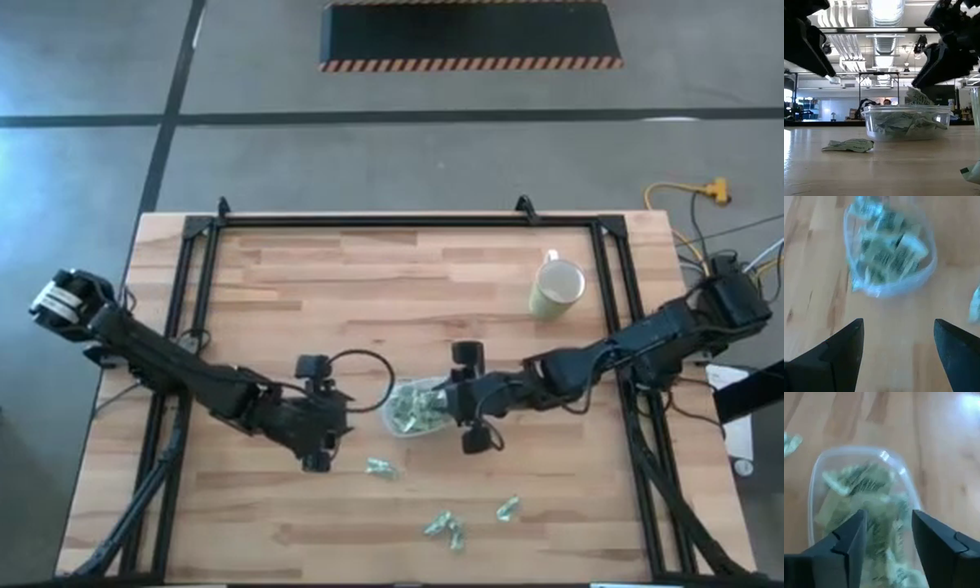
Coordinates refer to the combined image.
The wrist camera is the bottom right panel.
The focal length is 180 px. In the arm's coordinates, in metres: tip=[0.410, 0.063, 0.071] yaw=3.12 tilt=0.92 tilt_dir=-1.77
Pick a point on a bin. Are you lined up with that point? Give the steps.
Bin: pixel (862, 501)
Going straight down, the gripper lands at: (878, 537)
Gap right in the image ≈ -0.016 m
Gap up in the image ≈ 0.029 m
Image right, in the arm's axes = (cos(yaw), sin(yaw)) = (cos(3.12), sin(3.12)) = (-1.000, 0.022)
Image up, in the arm's axes = (-sin(yaw), cos(yaw)) = (-0.022, -1.000)
Move = gap right * image right + gap up * image up = -0.016 * (-1.000, 0.022) + 0.029 * (-0.022, -1.000) = (0.015, -0.029) m
New position = tip + move = (0.410, 0.063) + (0.015, -0.029) = (0.425, 0.034) m
Distance to move = sqrt(0.015^2 + (-0.029)^2) = 0.033 m
Lined up (within 0.02 m)? 0.033 >= 0.02, so no
